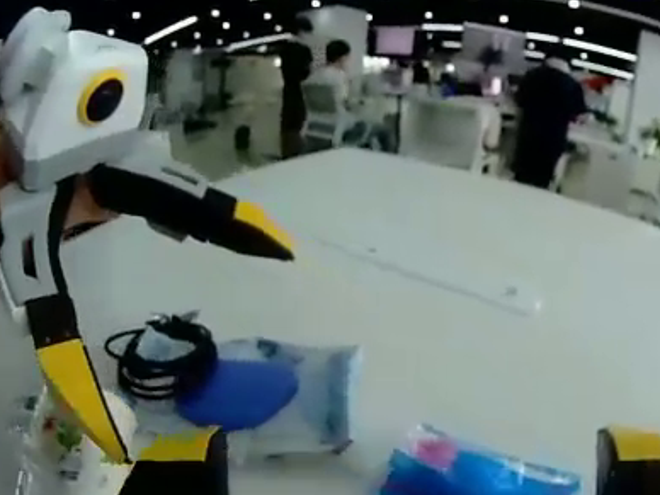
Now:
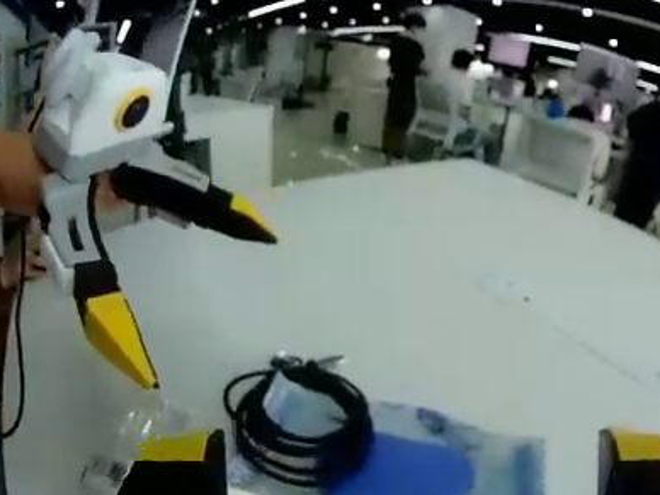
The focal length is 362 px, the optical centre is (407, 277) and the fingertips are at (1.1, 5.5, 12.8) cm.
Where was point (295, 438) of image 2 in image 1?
[156, 365]
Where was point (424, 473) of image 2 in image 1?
[256, 385]
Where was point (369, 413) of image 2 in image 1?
[215, 345]
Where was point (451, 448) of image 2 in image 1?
[281, 364]
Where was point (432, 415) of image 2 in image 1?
[268, 343]
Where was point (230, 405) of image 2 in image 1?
[114, 353]
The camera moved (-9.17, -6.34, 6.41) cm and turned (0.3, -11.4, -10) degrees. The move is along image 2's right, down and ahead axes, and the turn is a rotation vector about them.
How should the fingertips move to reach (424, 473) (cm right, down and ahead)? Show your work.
Same point in image 1: (256, 385)
Lens distortion: too large to triangulate
Depth ≈ 21.7 cm
Right of the camera ≈ 1.1 cm
Down from the camera ≈ 13.1 cm
From the fingertips = (right, down, depth) − fingertips = (1.1, 13.1, 21.7) − (1.1, 5.5, 12.8) = (0.0, 7.6, 8.9) cm
Is that point where the fingertips would close? no
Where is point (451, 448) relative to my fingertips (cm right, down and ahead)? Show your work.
Same point in image 1: (281, 364)
Lens distortion: too large to triangulate
Depth ≈ 24.0 cm
Right of the camera ≈ 3.2 cm
Down from the camera ≈ 12.3 cm
From the fingertips = (right, down, depth) − fingertips = (3.2, 12.3, 24.0) − (1.1, 5.5, 12.8) = (2.1, 6.8, 11.2) cm
Is that point where the fingertips would close? no
